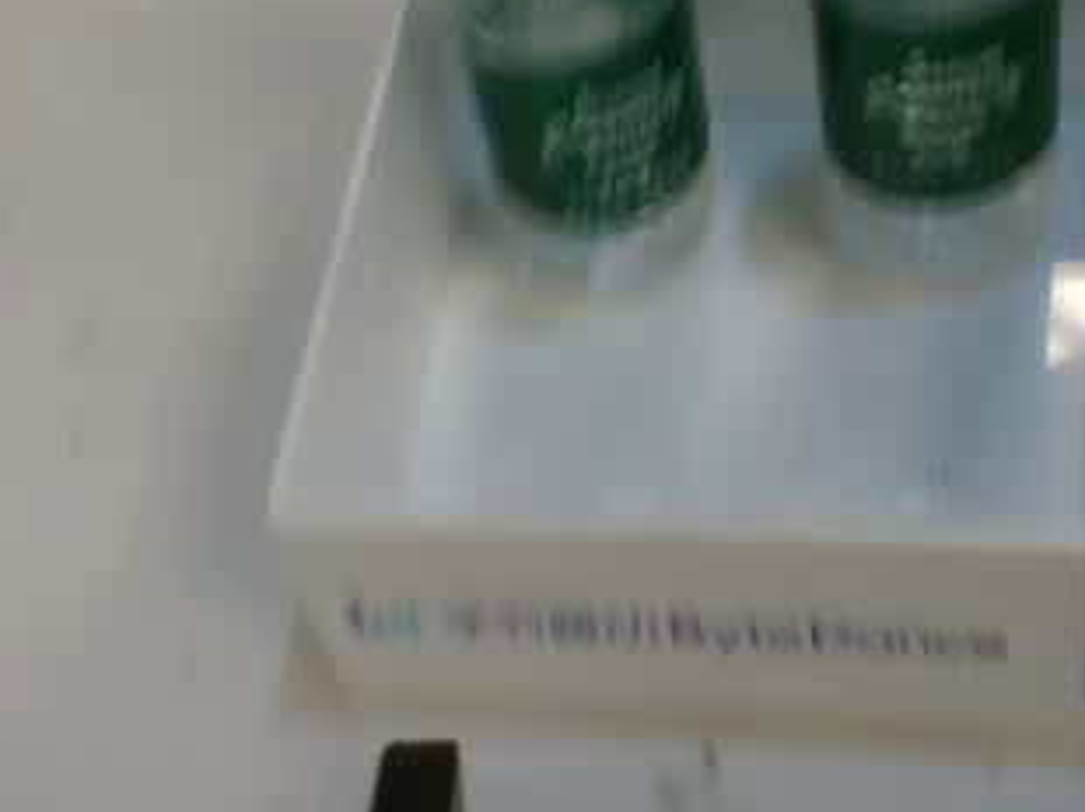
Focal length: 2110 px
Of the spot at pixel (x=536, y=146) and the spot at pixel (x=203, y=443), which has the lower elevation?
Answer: The spot at pixel (x=203, y=443)
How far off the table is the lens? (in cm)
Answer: 45.5 centimetres
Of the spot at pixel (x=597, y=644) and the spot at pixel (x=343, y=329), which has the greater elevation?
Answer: The spot at pixel (x=343, y=329)
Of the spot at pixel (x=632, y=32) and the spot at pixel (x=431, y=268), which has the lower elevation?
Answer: The spot at pixel (x=431, y=268)
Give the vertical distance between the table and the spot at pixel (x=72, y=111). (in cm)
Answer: 0.0 centimetres
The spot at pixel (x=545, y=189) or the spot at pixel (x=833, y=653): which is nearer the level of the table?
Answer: The spot at pixel (x=833, y=653)
